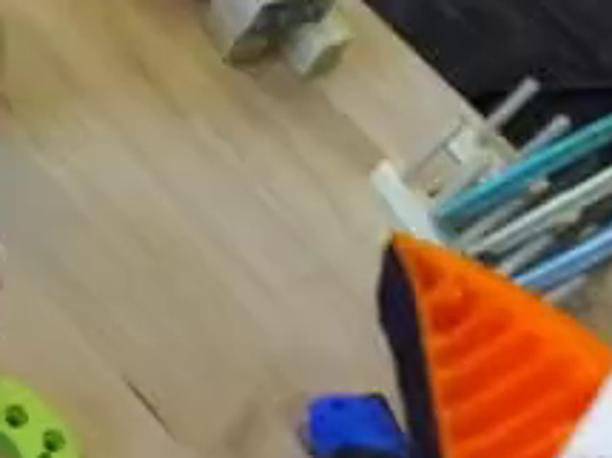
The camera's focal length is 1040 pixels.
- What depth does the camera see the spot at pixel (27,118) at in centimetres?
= 53.9
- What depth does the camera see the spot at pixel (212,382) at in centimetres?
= 50.8
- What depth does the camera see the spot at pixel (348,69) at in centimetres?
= 66.8
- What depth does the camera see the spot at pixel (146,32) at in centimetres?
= 60.9
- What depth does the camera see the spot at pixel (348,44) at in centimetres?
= 64.5
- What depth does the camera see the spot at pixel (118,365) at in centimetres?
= 49.0
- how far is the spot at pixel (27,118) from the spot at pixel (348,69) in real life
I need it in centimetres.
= 21.9
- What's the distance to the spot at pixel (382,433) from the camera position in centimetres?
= 49.3
